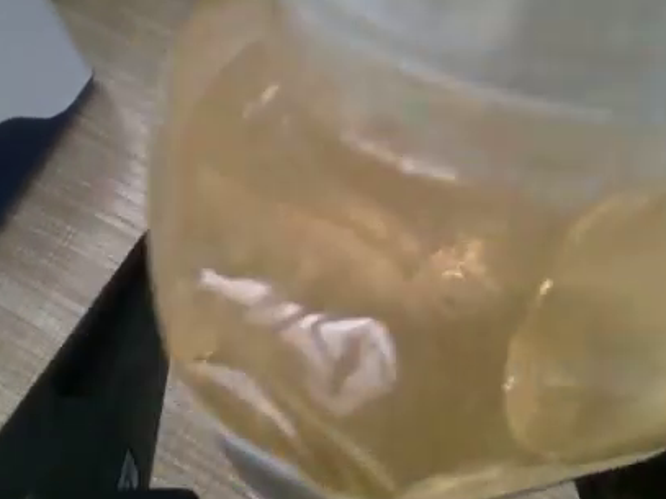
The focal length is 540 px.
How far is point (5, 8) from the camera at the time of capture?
13.9 centimetres

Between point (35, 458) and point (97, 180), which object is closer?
point (35, 458)

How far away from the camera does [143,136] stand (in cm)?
20.2

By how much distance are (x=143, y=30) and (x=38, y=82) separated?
0.227 ft

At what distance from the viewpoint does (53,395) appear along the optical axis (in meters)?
0.076

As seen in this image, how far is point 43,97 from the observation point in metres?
0.166

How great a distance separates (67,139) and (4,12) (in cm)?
6.4

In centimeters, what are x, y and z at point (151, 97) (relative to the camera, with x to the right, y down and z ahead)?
(-7.2, -6.0, 20.7)

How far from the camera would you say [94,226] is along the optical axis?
19.0 cm

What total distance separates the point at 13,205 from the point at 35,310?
0.041m

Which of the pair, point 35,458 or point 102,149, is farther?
point 102,149

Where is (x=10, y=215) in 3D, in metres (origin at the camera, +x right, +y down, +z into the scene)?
(-0.117, -0.013, 0.186)

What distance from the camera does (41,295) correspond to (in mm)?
180

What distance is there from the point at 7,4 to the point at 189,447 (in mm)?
142

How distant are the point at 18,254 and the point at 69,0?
0.112 m

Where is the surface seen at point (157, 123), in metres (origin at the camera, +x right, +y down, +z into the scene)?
(-0.068, -0.049, 0.203)

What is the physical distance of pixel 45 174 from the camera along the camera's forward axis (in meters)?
0.192

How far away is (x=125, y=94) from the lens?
20.7cm

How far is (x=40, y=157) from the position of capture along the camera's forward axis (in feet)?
0.631

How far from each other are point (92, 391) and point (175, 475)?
106mm
